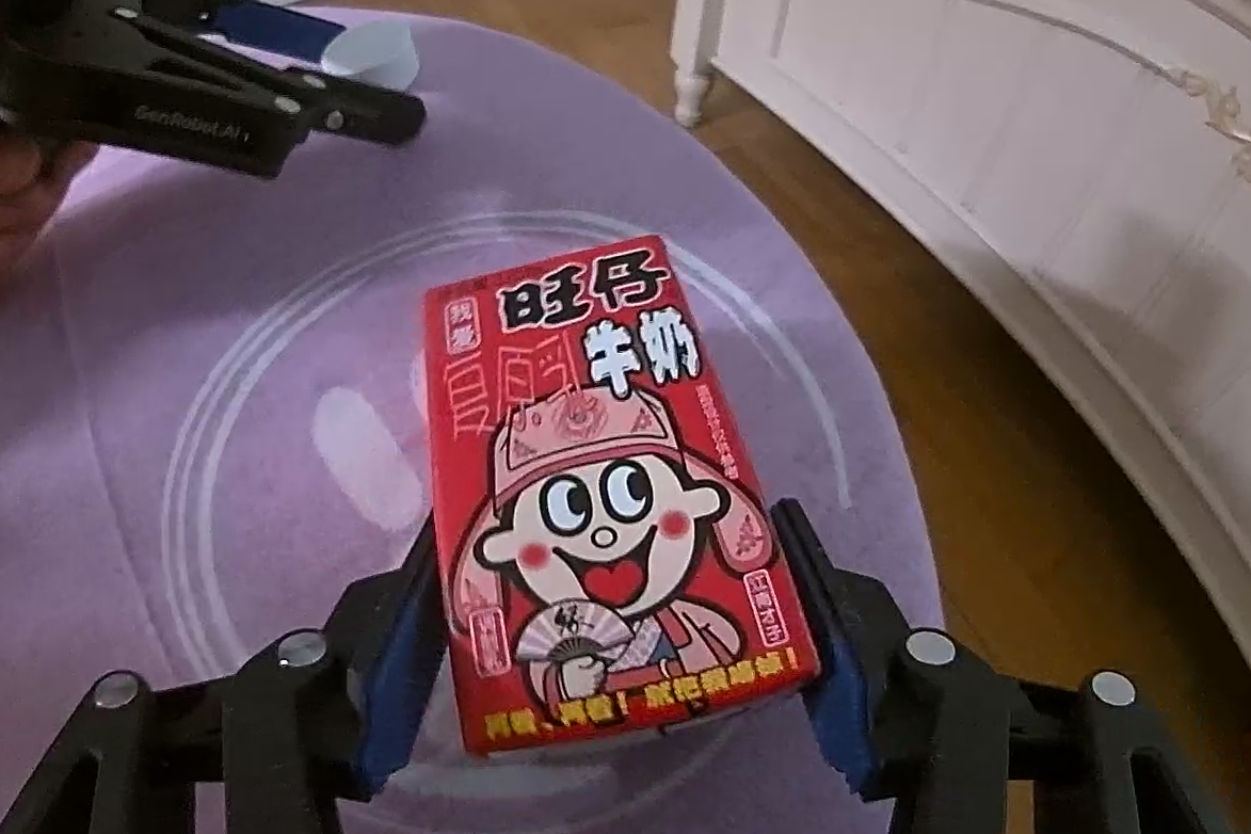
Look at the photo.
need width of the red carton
Best guess: 49 millimetres.

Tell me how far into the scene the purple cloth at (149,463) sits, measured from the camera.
Roughly 130 millimetres.

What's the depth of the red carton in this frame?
It's 90 millimetres away.

